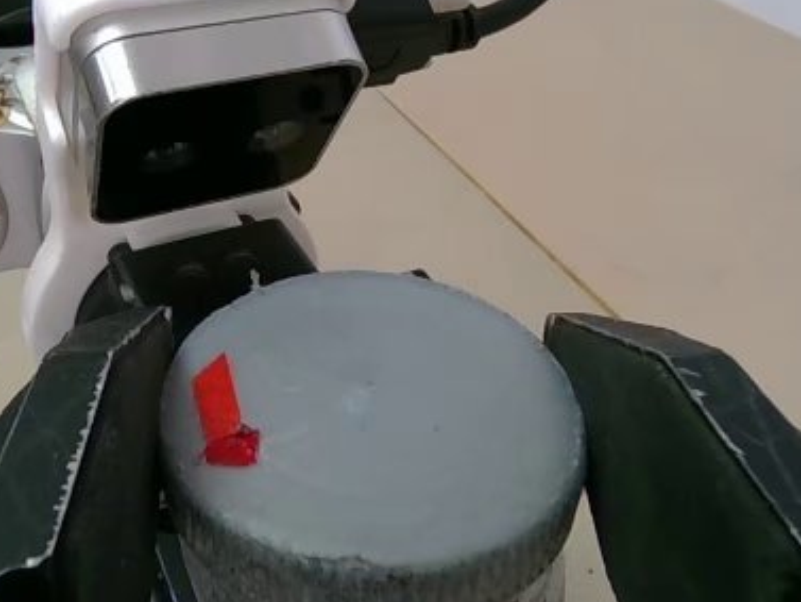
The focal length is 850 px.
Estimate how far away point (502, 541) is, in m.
0.08
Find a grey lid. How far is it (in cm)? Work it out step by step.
Pixel: (408, 494)
Edge pixels: (164, 452), (583, 452)
Span in pixels = 583 - 164 = 419 px
Physical span: about 4.2 cm
Distance from the camera = focal length * physical span / span in pixels = 850 * 4.2 / 419 = 8.5 cm
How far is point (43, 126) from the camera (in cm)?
14.0
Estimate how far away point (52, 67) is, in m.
0.13
